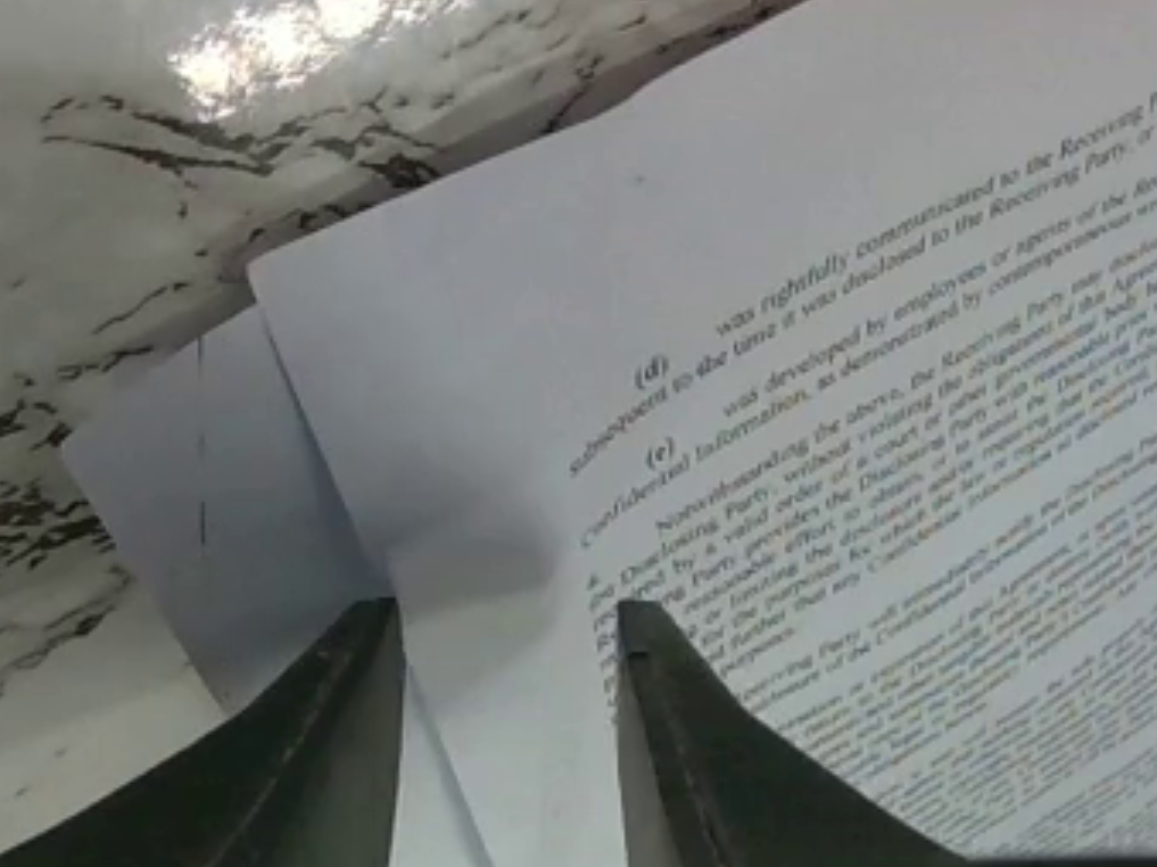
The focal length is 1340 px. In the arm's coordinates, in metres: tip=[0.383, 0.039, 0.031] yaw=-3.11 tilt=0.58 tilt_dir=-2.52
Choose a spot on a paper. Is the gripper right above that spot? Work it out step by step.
Paper: at (1001, 343)
Going straight down, the gripper lands at: (449, 564)
Gap right in the picture ≈ 0.086 m
Gap up in the picture ≈ 0.007 m
Picture right, in the arm's axes = (cos(yaw), sin(yaw)) = (cos(-3.11), sin(-3.11)) = (-1.000, -0.032)
Picture up, in the arm's axes = (-sin(yaw), cos(yaw)) = (0.032, -1.000)
Move = gap right × picture right + gap up × picture up = 0.086 × (-1.000, -0.032) + 0.007 × (0.032, -1.000) = (-0.086, -0.010) m
Goal = tip + move = (0.383, 0.039) + (-0.086, -0.010) = (0.297, 0.029) m
Distance to move = √((-0.086)² + (-0.010)²) = 0.087 m
Lined up (within 0.02 m)? 0.087 ≥ 0.02, so no
